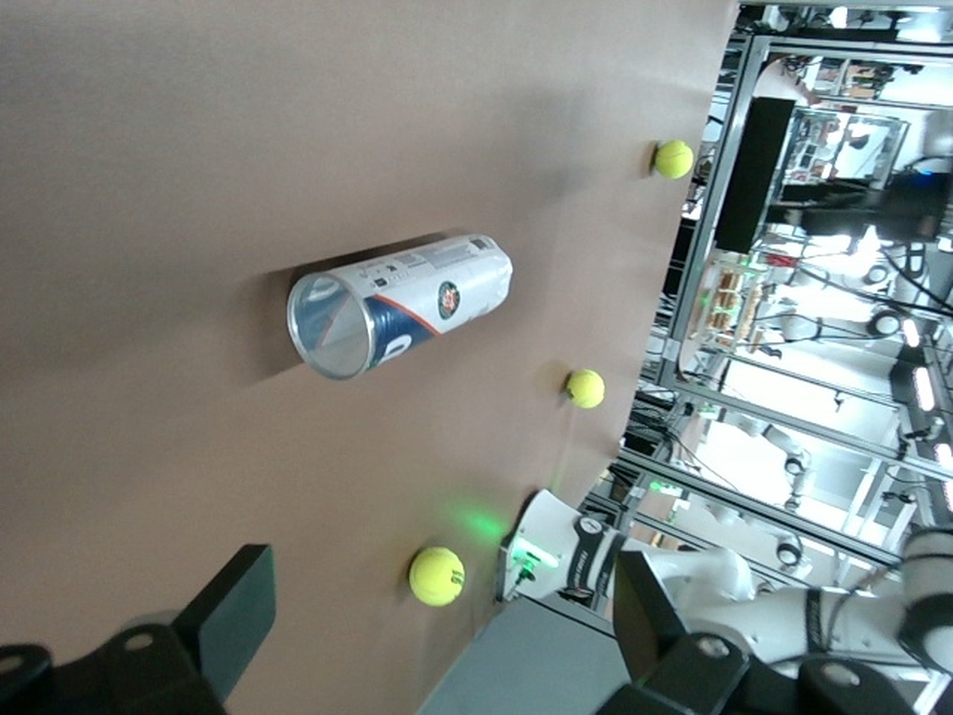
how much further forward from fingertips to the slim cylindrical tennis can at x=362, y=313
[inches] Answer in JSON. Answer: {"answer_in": 8.6}
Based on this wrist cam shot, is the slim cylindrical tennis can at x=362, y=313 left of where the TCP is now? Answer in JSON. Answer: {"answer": true}
